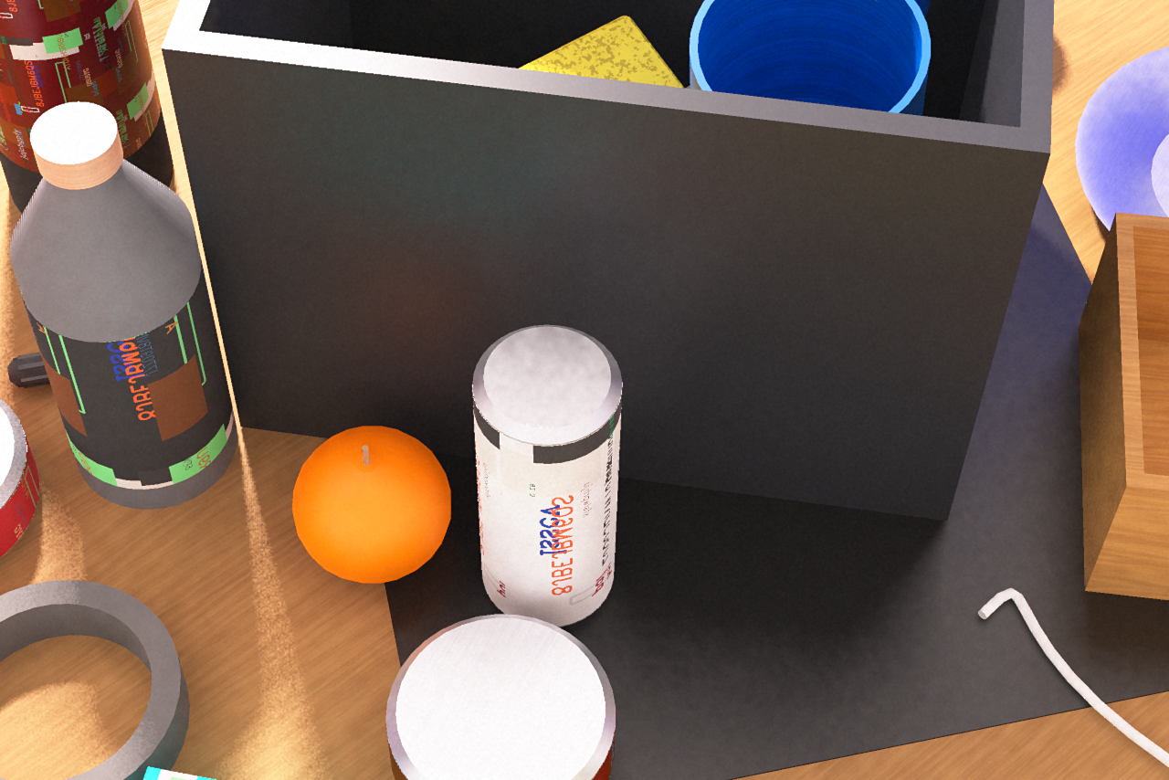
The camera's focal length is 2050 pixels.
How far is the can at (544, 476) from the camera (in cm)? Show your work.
True span: about 5.1 cm
Edge pixels: (477, 476), (617, 476)
Span in pixels = 617 - 477 = 140 px
Depth = focal length * true span / span in pixels = 2050 * 5.1 / 140 = 74.7 cm
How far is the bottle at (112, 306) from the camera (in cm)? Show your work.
True span: about 6.6 cm
Edge pixels: (33, 331), (204, 278)
Span in pixels = sqrt((204 - 33)^2 + (331 - 278)^2) = 179 px
Depth = focal length * true span / span in pixels = 2050 * 6.6 / 179 = 75.6 cm
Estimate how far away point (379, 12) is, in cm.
92.9
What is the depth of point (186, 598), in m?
0.822
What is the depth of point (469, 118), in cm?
70.0
